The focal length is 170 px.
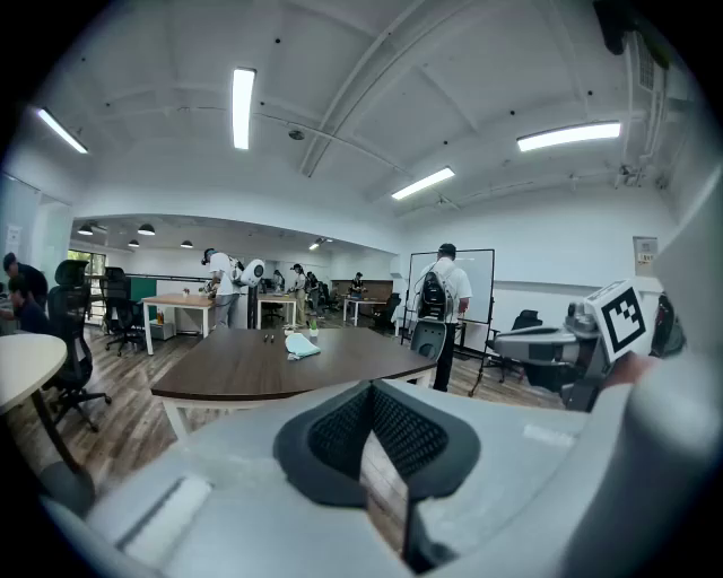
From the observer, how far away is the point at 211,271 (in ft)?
5.635

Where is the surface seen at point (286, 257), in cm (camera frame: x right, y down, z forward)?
(-267.8, -117.4, 527.7)

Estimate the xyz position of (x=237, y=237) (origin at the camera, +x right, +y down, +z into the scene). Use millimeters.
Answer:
(-4014, -1732, 4408)

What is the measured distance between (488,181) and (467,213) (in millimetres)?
770

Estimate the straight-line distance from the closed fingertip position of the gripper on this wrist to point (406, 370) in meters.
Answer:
0.695

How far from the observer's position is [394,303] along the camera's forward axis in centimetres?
410.5

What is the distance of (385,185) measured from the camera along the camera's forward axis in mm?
3269

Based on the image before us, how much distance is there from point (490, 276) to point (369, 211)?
3.060 metres

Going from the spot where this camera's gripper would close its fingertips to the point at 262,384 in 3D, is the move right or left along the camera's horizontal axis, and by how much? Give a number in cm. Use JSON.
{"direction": "left", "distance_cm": 36.3}

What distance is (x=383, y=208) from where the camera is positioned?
4.001m

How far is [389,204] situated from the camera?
153.90 inches

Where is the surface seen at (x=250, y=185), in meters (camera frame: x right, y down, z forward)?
(-2.154, -1.989, 2.467)

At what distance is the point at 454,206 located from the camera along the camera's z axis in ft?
9.642

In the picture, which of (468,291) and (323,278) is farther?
(323,278)

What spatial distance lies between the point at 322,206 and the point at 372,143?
157.6 centimetres

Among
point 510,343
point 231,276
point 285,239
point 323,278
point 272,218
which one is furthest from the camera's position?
point 323,278

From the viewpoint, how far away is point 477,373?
82.21 inches

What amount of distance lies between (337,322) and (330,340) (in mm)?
3792

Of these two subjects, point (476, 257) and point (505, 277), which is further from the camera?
point (505, 277)

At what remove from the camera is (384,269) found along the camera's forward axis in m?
4.832

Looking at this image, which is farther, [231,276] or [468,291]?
[231,276]

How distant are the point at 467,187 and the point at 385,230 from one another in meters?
2.067

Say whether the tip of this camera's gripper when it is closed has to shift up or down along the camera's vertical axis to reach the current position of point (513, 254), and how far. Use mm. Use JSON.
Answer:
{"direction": "up", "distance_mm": 683}

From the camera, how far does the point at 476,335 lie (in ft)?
9.000

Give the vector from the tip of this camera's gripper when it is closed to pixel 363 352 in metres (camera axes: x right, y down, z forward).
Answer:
(-0.029, 0.272, 0.786)

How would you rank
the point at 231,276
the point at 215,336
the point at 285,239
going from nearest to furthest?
the point at 215,336 < the point at 231,276 < the point at 285,239

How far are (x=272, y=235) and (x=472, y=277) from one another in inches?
219.17
